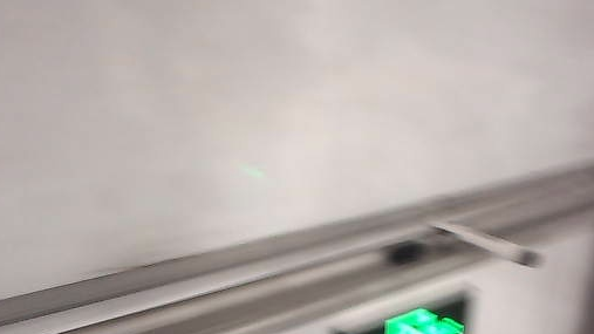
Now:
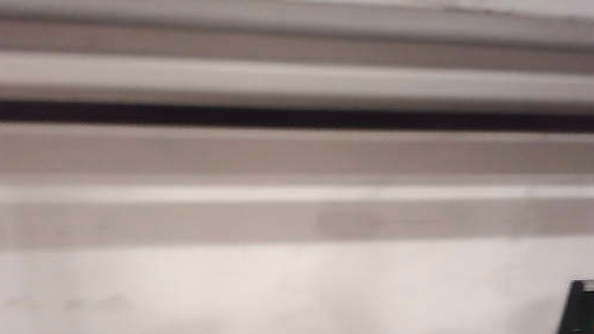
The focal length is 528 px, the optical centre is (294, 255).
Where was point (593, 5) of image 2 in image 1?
[249, 231]
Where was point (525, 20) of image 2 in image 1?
[198, 258]
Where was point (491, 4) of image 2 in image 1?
[166, 254]
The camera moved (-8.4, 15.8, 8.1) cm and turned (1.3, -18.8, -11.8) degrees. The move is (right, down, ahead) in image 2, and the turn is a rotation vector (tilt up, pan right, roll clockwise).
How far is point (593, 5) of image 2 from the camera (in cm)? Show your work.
Match in image 1: (249, 231)
Lens distortion: small
With the camera's turn undone = (249, 231) rotated by (-1.3, 18.8, 11.8) degrees = (429, 252)
Parallax in y = 252 - 5 = 247 px
Pixels from centre = 252 - 255 = -3 px
Depth = (focal length * move down - pixels from centre * move ahead) / parallax = (528 * 15.8 - (-3) * 8.1) / 247 = (8342.4 - (-24.3)) / 247 = 8366.7 / 247 = 33.9 cm
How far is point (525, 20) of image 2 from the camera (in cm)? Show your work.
Match in image 1: (198, 258)
Lens distortion: small
With the camera's turn undone = (198, 258) rotated by (-1.3, 18.8, 11.8) degrees = (372, 268)
Parallax in y = 268 - 20 = 248 px
Pixels from centre = 268 - 255 = 13 px
Depth = (focal length * move down - pixels from centre * move ahead) / parallax = (528 * 15.8 - 13 * 8.1) / 248 = (8342.4 - 105.3) / 248 = 8237.1 / 248 = 33.2 cm
